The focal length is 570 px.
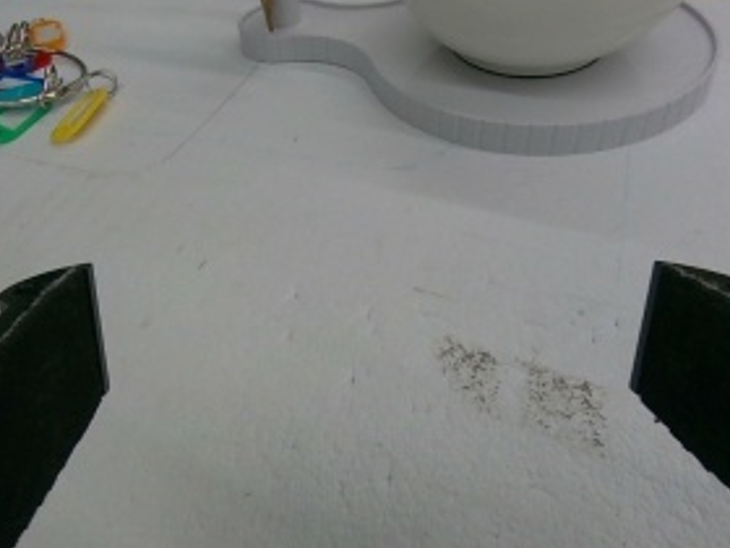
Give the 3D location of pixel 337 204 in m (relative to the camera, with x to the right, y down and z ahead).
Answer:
(-0.012, -0.029, 0.241)

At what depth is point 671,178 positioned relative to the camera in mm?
239

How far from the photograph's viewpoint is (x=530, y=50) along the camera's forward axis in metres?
0.245

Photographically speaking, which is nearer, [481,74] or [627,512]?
[627,512]

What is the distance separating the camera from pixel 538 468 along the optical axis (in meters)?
0.161

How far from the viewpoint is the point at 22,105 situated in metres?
0.301

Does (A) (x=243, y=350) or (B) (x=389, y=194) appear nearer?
(A) (x=243, y=350)

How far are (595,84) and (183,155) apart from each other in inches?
7.69

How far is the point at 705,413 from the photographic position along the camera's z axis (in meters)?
0.086

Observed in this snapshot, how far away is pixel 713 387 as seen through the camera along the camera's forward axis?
0.084 metres

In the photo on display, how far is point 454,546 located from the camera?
148mm

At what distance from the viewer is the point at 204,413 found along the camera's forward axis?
17.6cm

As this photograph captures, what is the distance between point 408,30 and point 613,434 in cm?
23.7

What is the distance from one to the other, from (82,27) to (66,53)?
0.174 ft

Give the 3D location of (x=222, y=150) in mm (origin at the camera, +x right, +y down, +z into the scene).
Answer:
(-70, -61, 273)

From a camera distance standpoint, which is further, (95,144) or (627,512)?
(95,144)

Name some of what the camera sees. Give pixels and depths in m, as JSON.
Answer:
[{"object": "mat", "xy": [530, 384], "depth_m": 0.179}]

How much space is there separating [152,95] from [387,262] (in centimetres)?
19.2
